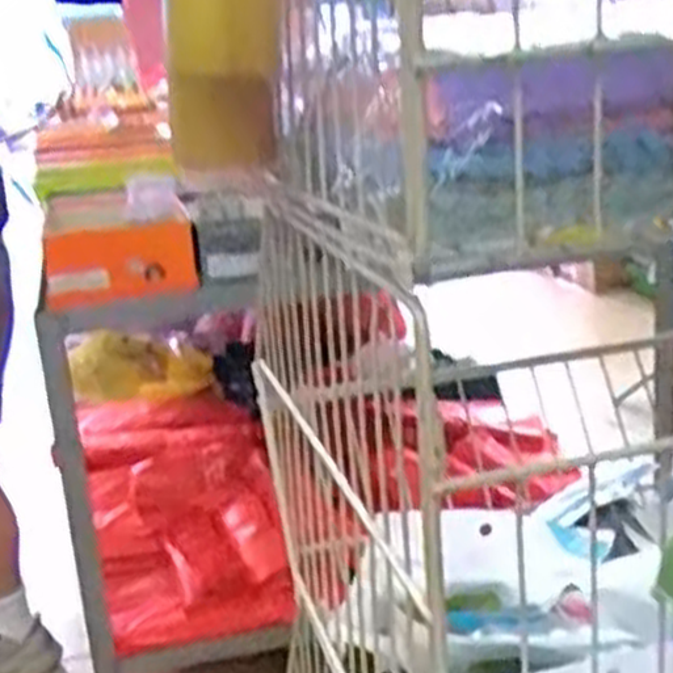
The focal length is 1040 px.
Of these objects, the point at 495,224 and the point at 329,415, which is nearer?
the point at 495,224

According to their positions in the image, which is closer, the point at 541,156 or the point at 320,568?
the point at 541,156

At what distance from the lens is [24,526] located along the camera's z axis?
2.04 metres

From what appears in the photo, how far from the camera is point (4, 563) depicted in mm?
2198

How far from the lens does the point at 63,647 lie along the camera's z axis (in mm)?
1930

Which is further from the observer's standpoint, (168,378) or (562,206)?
(168,378)

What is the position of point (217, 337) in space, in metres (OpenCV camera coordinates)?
(-0.316, 0.004, 2.744)

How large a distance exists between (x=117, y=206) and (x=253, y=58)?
122.6cm

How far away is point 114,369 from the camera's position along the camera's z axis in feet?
8.46

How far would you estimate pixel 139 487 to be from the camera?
6.421ft

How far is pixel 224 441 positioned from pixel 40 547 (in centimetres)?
41.9

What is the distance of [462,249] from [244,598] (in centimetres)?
136.0

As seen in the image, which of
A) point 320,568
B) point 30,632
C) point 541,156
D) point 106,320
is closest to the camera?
point 541,156

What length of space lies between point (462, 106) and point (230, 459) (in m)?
1.67

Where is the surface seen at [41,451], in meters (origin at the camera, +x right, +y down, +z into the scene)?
(-0.588, 0.230, 2.054)

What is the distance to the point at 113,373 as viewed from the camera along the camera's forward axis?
259.6 cm

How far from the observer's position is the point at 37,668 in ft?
6.21

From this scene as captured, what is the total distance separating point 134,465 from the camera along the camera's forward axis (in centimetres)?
202.9

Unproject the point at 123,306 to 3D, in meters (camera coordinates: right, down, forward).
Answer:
(-0.284, -0.040, 1.383)

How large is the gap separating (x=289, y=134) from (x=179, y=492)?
1453 mm

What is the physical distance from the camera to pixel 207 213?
1.42 meters

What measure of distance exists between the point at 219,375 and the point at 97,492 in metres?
0.65

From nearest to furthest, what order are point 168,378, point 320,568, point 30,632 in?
point 320,568, point 30,632, point 168,378
